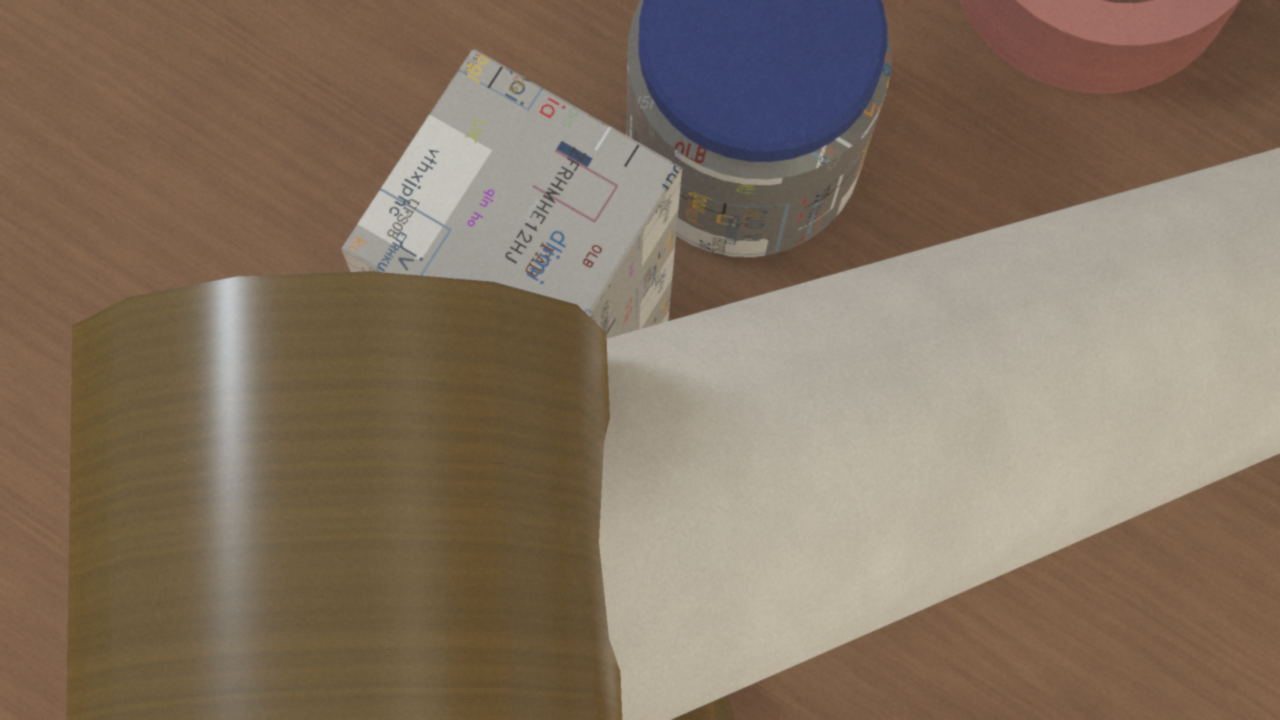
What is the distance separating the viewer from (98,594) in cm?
37.7

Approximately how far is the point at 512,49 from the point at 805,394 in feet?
1.392

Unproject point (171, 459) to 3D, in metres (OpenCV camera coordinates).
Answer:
(-0.076, 0.016, 0.370)

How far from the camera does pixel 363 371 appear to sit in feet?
1.207

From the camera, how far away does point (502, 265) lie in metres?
0.630

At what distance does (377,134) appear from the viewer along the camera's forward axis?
0.830 meters

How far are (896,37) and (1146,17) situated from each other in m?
0.095

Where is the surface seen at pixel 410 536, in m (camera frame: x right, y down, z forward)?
(-0.037, 0.028, 0.364)

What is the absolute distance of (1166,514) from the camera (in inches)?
31.51

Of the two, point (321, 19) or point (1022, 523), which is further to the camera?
point (321, 19)

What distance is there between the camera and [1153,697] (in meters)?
0.785

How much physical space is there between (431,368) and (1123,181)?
19.94 inches

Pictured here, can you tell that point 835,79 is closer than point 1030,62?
Yes

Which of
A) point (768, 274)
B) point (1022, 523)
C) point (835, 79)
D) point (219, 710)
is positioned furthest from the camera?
point (768, 274)

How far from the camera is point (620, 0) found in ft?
2.767

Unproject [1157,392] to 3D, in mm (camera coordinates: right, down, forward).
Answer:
(114, 7, 502)

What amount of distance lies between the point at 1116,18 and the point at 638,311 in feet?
0.687

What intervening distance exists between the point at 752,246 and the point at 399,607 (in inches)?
17.90

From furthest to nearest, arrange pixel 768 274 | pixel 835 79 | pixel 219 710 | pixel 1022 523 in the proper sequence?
pixel 768 274 → pixel 835 79 → pixel 1022 523 → pixel 219 710

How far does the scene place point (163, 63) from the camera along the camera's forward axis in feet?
2.742

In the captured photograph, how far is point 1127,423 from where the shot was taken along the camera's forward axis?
19.46 inches

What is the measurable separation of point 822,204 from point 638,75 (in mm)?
86

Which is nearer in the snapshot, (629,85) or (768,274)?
(629,85)
